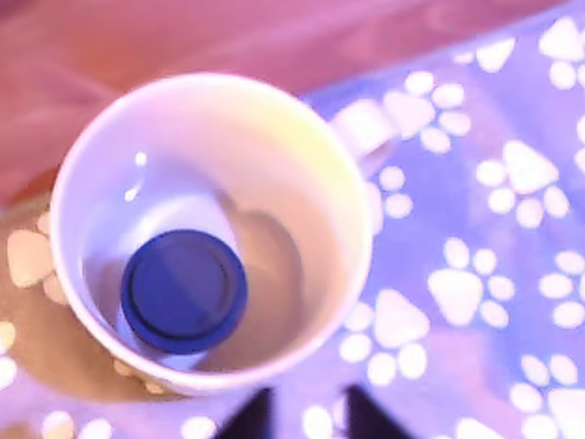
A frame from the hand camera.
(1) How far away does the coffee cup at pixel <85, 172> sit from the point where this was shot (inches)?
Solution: 9 in
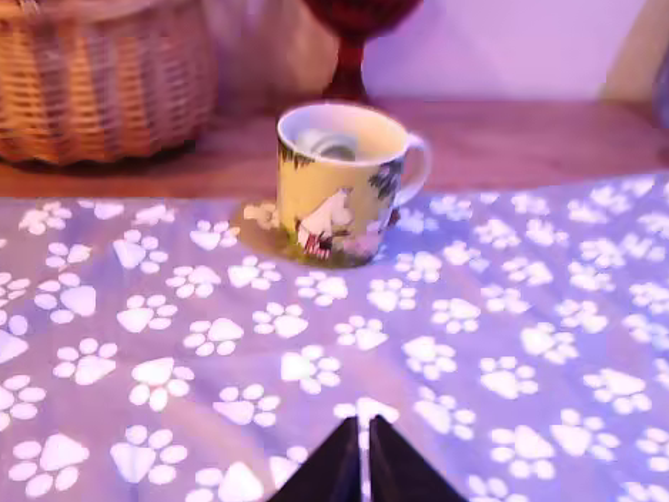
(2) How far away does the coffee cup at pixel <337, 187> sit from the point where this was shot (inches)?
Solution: 15 in
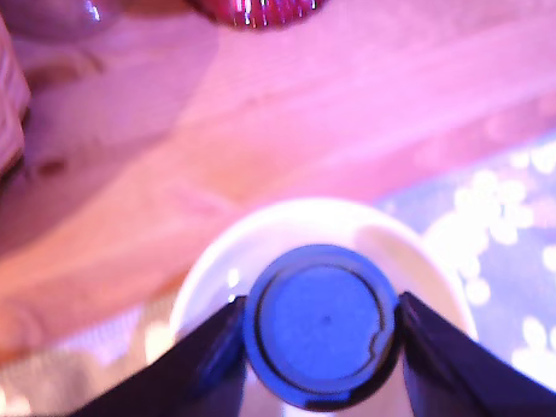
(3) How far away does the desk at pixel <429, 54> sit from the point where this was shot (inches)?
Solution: 11 in
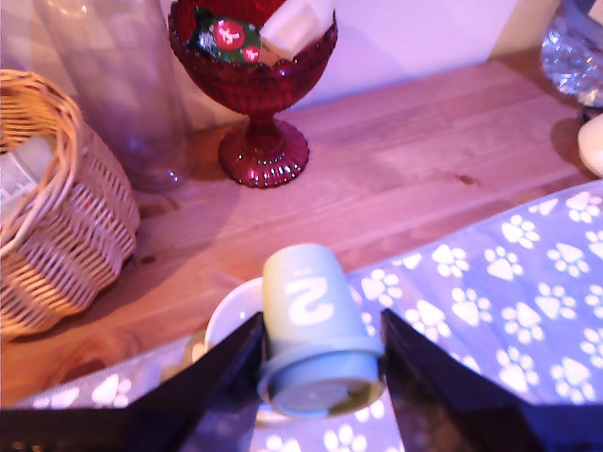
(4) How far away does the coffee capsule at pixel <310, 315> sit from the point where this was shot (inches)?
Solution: 4 in
